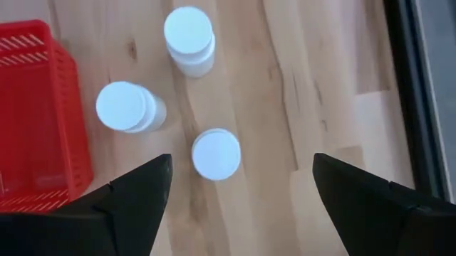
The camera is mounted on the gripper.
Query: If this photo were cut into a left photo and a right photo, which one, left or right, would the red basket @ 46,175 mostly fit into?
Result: left
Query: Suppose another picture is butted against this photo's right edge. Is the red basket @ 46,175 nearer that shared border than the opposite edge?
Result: no
